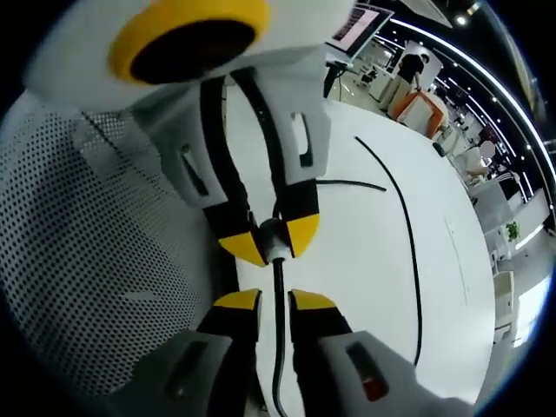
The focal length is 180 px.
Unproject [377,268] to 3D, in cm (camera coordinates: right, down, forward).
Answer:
(15.1, 9.0, 24.1)

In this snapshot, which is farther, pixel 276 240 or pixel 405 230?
pixel 405 230

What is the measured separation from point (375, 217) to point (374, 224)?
0.62 inches

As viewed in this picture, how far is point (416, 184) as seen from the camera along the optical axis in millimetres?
396

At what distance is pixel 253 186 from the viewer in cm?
25.7

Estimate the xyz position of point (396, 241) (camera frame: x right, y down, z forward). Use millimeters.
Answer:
(212, 56, 278)

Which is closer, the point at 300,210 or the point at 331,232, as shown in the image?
the point at 300,210

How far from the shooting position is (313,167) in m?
0.08

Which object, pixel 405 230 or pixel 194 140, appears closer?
pixel 194 140

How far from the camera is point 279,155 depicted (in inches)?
3.12

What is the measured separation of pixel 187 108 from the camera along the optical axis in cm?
5.4

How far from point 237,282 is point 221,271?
2.4 cm

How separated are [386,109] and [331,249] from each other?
13.164ft

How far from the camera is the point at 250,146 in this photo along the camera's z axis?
295mm

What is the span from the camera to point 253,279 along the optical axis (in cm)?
19.6

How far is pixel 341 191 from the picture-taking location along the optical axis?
29.7cm

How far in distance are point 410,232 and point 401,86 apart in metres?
3.71

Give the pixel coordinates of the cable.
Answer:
(278, 317)
